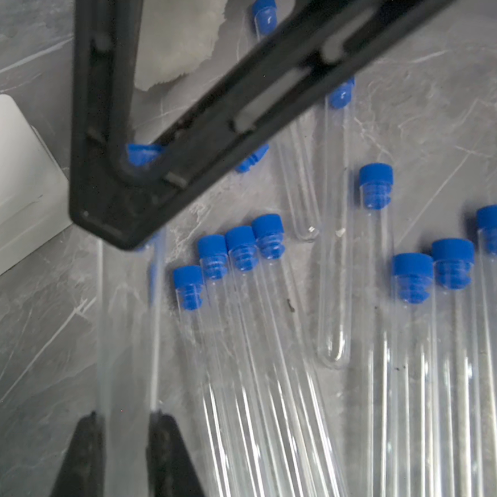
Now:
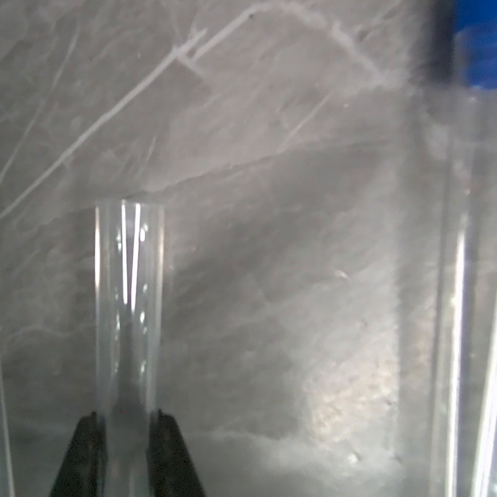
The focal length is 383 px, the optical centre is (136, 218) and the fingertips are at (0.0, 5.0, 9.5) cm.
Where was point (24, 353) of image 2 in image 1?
[11, 484]
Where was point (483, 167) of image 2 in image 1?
[203, 340]
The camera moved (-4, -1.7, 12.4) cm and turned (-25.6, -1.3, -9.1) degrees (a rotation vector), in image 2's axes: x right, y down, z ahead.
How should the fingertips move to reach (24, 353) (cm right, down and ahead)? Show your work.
Same point in image 1: (11, 484)
Lens distortion: small, but non-square pixels can throw off triangulation
Depth by eye ≈ 10.9 cm
Right of the camera ≈ -3.2 cm
Down from the camera ≈ 3.6 cm
Offset = (right, down, depth) - fingertips = (-3.2, 3.6, 10.9) - (0.0, 5.0, 9.5) = (-3.2, -1.4, 1.4) cm
Between the fingers? no
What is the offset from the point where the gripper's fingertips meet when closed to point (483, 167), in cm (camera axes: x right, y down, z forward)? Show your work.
Same point in image 1: (203, 340)
Lens distortion: small
Corrected for the turn = (203, 340) rotated by (25.6, 1.3, 9.1) degrees = (203, 175)
Parallax in x = 203 - 483 = -280 px
Pixels from centre = 203 - 136 = 67 px
Depth = (focal length · move right - pixels from centre · move ahead) / parallax = (383 · (-4) - 67 · 12.4) / (-280) = (-1532 - 830.8) / (-280) = -2362.8 / (-280) = 8.4 cm
Right of the camera = (x - centre x) · depth / focal length = (483 - 136) · 8.4 / 383 = 7.6 cm
Down from the camera = (y - centre y) · depth / focal length = (167 - 218) · 8.4 / 383 = -1.1 cm
Offset = (right, down, depth) - fingertips = (7.6, -1.1, 8.4) - (0.0, 5.0, 9.5) = (7.6, -6.1, -1.1) cm
Between the fingers? no
